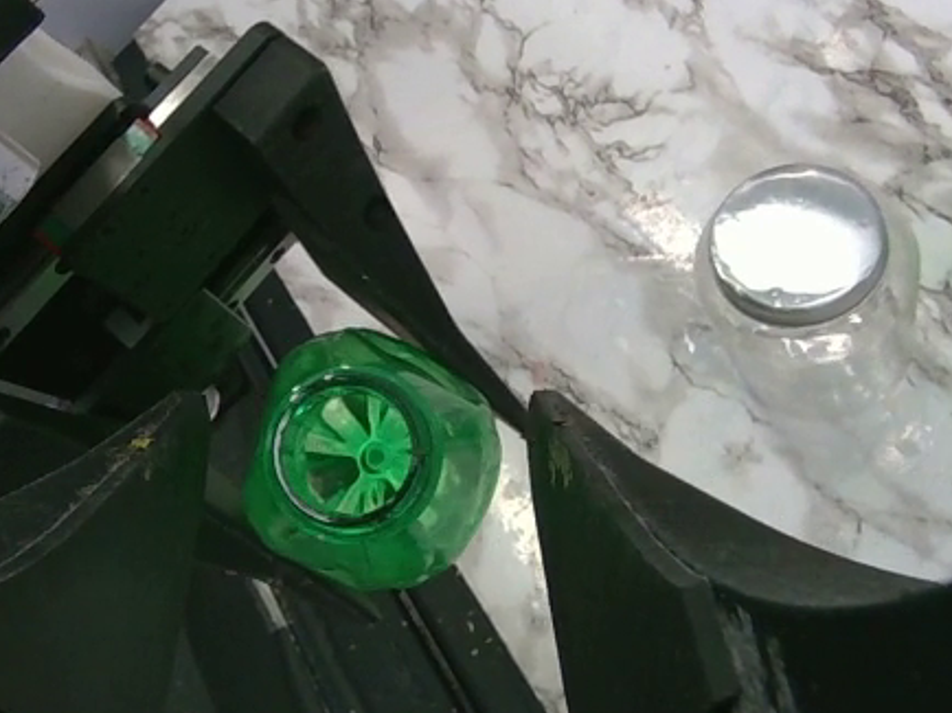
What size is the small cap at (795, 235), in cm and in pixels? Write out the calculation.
Real size ≈ 5.3 cm
Endpoints: (782, 166), (813, 323)
Size in the image = √((813 - 782)² + (323 - 166)²) = 160 px
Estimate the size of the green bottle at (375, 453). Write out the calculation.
Real size ≈ 5.2 cm
Endpoints: (322, 571), (421, 353)
Size in the image = √((421 - 322)² + (571 - 353)²) = 239 px
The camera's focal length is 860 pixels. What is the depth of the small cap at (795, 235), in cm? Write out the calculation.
Distance = focal length · real size / size in the image = 860 · 5.3 / 160 = 28.5 cm
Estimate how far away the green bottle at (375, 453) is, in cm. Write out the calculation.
Distance = focal length · real size / size in the image = 860 · 5.2 / 239 = 18.7 cm
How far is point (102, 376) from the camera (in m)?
0.203
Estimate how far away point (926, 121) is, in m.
0.388
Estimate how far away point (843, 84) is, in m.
0.412
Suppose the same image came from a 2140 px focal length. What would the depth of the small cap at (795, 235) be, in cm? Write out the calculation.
Distance = focal length · real size / size in the image = 2140 · 5.3 / 160 = 70.9 cm
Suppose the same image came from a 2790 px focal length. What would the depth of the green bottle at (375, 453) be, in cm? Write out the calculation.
Distance = focal length · real size / size in the image = 2790 · 5.2 / 239 = 60.7 cm
